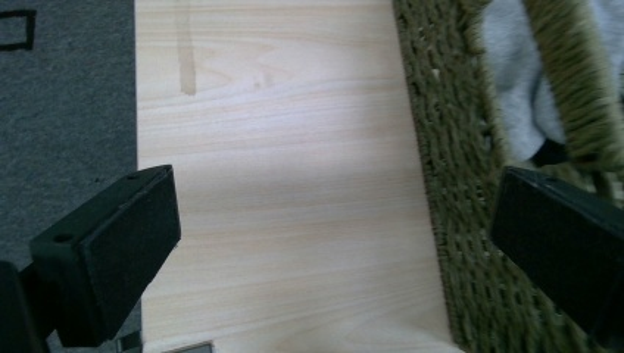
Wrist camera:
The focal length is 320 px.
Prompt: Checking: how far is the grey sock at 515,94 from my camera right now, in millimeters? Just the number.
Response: 174

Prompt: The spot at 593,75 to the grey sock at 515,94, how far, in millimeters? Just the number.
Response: 77

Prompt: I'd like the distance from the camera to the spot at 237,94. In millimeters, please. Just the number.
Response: 211

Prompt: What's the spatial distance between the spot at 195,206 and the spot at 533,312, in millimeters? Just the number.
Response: 180

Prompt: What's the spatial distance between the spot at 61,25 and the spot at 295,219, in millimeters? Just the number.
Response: 1057

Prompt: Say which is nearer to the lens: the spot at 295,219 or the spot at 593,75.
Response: spot at 593,75

